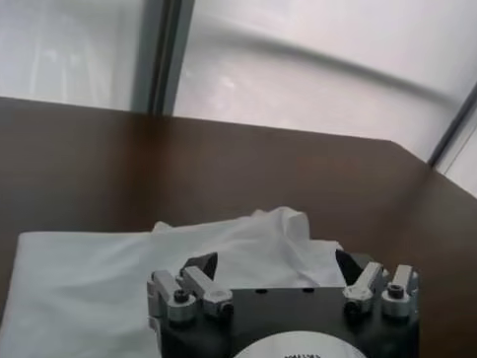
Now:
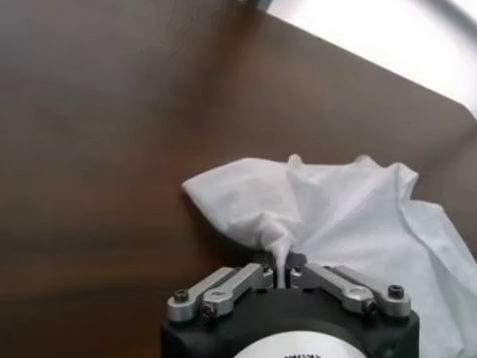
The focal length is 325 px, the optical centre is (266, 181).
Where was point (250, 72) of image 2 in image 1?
[106, 161]
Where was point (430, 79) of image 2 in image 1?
[357, 127]
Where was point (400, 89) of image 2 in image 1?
[305, 141]
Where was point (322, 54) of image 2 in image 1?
[207, 129]
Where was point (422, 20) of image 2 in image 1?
[322, 80]
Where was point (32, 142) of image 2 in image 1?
out of view
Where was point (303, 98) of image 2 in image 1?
[171, 171]
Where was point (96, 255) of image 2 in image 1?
out of view
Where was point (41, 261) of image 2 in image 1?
out of view
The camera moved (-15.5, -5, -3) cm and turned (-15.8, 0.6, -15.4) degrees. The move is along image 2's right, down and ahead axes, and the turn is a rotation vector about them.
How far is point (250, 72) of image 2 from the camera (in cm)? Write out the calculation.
Same point in image 1: (106, 161)
Lens distortion: small
Corrected for the turn = (106, 161) rotated by (15.8, -0.6, 15.4) degrees = (114, 20)
Parallax in x = 114 - 250 = -136 px
Pixels from centre = 114 - 266 = -152 px
Depth = (focal length * move right - pixels from centre * move ahead) / parallax = (325 * (-15.5) - (-152) * (-3)) / (-136) = (-5037.5 - 456) / (-136) = -5493.5 / (-136) = 40.4 cm
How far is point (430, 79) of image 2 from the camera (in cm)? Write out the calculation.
Same point in image 1: (357, 127)
Lens distortion: small
Corrected for the turn = (357, 127) rotated by (15.8, -0.6, 15.4) degrees = (385, 58)
Parallax in x = 385 - 430 = -45 px
Pixels from centre = 385 - 266 = 119 px
Depth = (focal length * move right - pixels from centre * move ahead) / parallax = (325 * (-15.5) - 119 * (-3)) / (-45) = (-5037.5 - (-357)) / (-45) = -4680.5 / (-45) = 104.0 cm
